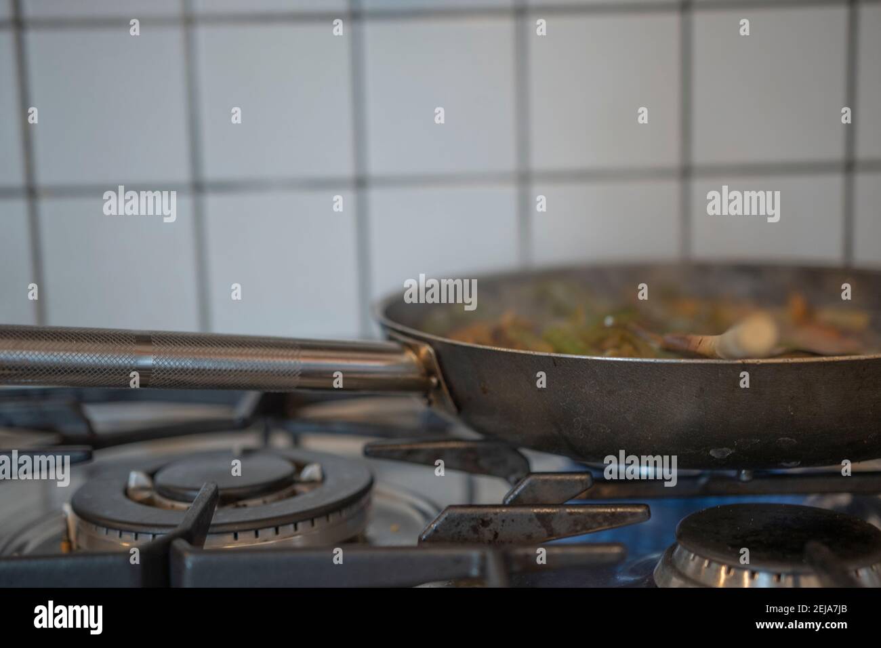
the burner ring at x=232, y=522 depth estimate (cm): 55
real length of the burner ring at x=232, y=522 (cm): 13
